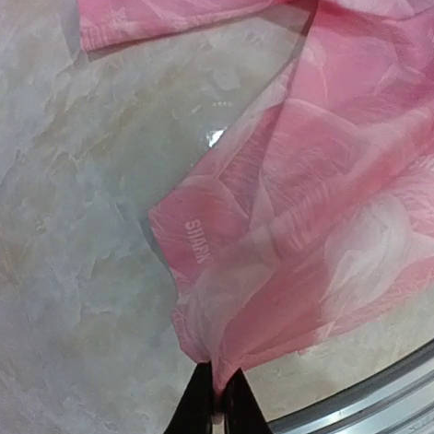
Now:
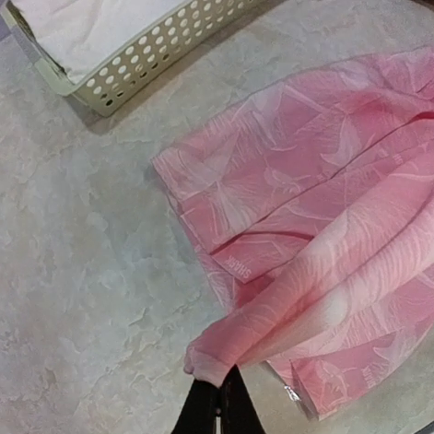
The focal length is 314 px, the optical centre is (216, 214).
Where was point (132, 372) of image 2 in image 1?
[50, 151]
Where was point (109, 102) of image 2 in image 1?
out of view
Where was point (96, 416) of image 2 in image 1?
out of view
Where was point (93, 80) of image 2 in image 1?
out of view
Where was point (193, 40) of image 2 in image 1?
out of view
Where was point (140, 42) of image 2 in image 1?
out of view
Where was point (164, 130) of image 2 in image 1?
out of view
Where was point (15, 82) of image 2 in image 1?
out of view
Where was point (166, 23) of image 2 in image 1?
out of view
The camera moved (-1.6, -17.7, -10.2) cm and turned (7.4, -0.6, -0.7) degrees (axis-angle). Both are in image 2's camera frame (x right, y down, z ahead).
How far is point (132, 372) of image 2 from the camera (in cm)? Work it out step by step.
Same point in image 1: (50, 151)
Lens distortion: too large to triangulate
Estimated depth ≈ 28.1 cm
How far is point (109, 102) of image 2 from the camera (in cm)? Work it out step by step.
Same point in image 1: out of view, so can't triangulate
Estimated depth ≈ 28.9 cm
